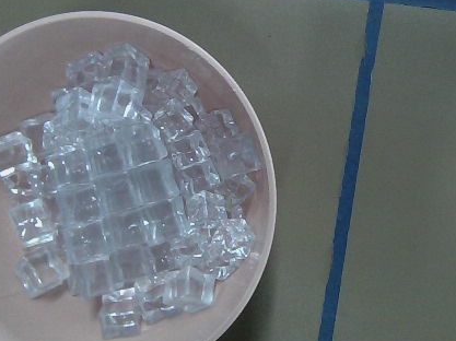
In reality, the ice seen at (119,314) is 24 millimetres wide.
